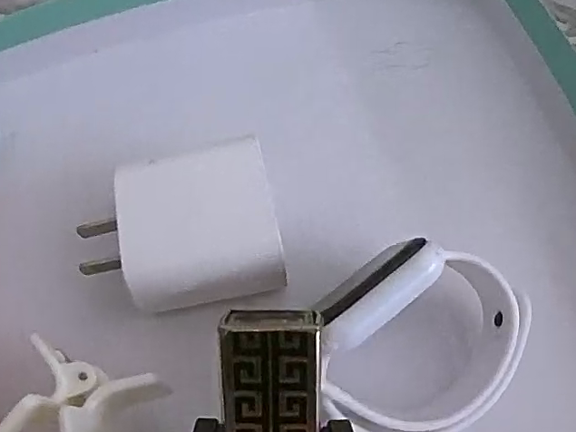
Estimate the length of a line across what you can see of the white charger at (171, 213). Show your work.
Actual size ≈ 4.1 cm
Endpoints: (159, 159), (192, 305)
Apparent size = √((192 − 159)² + (305 − 159)²) = 150 px
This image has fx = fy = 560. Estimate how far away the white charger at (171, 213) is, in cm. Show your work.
Depth = focal length × actual size ÷ apparent size = 560 × 4.1 ÷ 150 = 15.3 cm
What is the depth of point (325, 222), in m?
0.17
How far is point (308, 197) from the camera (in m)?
0.17
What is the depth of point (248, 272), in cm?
14.4
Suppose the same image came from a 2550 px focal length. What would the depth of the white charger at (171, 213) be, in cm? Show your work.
Depth = focal length × actual size ÷ apparent size = 2550 × 4.1 ÷ 150 = 69.7 cm
